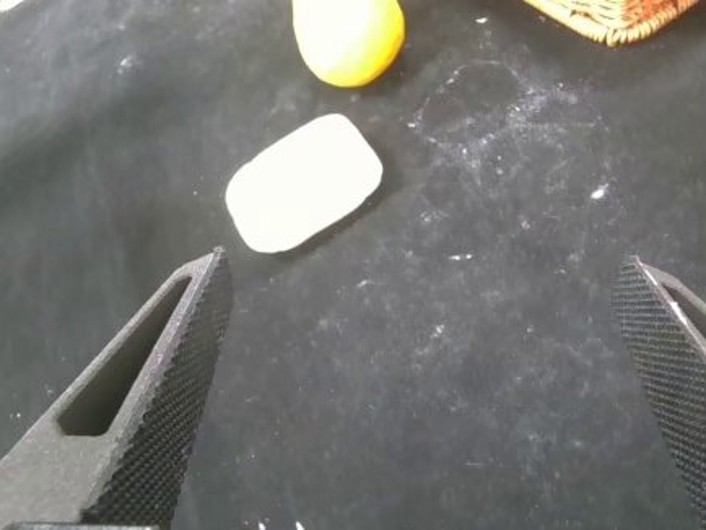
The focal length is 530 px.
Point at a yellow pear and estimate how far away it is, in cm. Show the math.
Pixel: (348, 31)
Opposite edges: (298, 43), (402, 43)
Size in pixels = 402 − 298 = 104 px
Physical size ≈ 6.5 cm
Depth = focal length × physical size / size in pixels = 530 × 6.5 / 104 = 33.1 cm
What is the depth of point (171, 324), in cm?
10.3
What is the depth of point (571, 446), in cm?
20.7
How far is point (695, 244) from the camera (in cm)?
23.0
